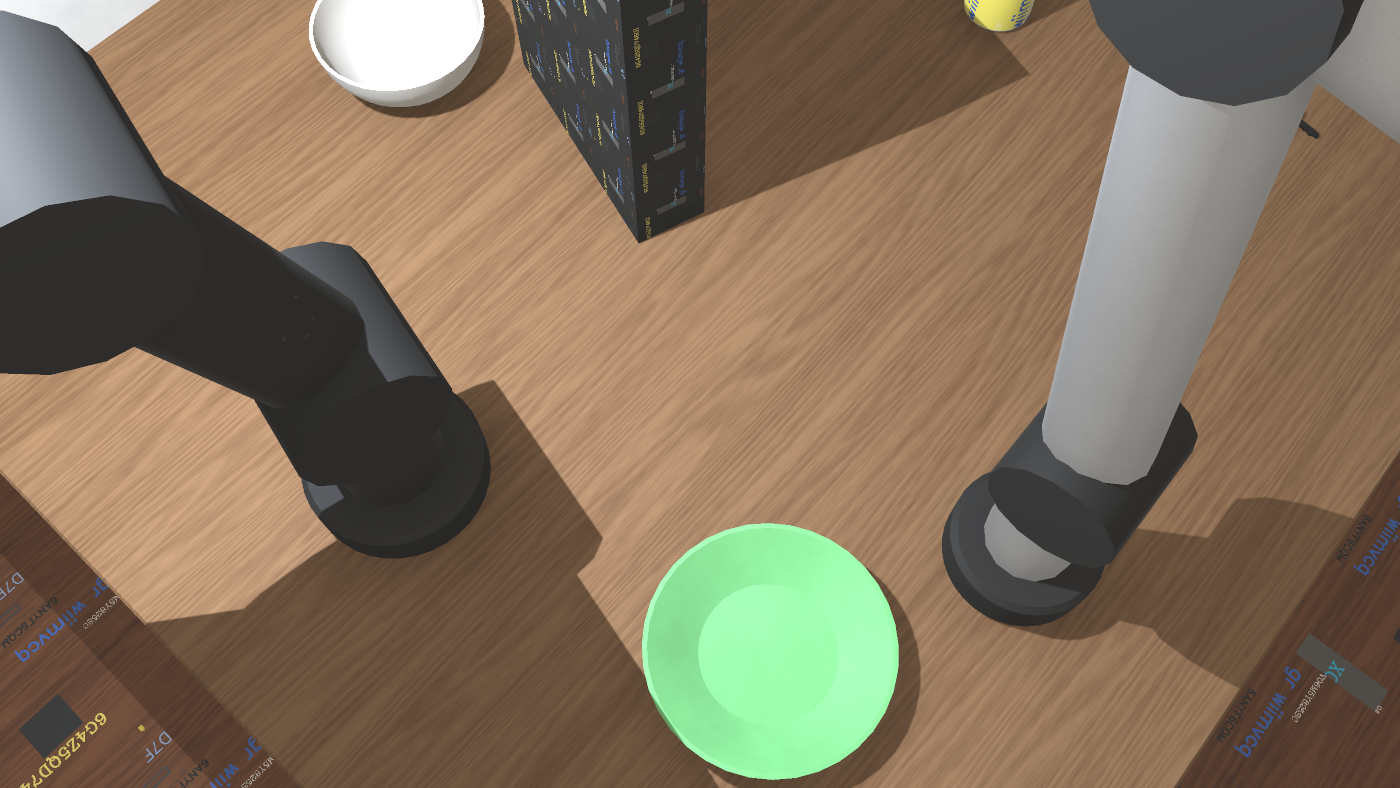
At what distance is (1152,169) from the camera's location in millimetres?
395

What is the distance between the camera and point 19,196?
373 millimetres

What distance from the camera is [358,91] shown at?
85.3 centimetres

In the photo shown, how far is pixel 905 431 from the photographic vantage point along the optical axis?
2.594 ft

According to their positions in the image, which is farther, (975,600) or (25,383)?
(25,383)

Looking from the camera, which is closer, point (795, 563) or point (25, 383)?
point (795, 563)

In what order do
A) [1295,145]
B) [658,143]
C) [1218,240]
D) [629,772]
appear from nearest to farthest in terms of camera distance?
[1218,240]
[629,772]
[658,143]
[1295,145]

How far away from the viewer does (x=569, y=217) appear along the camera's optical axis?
0.862 m

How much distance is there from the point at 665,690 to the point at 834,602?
4.70 inches

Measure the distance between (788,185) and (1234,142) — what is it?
520 millimetres

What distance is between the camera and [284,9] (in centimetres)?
94.5

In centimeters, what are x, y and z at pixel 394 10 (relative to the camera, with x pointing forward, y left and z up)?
(92.3, 24.1, 30.2)

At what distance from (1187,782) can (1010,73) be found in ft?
2.985

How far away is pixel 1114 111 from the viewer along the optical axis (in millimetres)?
906

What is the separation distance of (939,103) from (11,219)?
2.277ft

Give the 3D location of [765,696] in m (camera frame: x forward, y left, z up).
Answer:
(0.712, -0.040, -0.184)

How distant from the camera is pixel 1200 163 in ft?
1.251
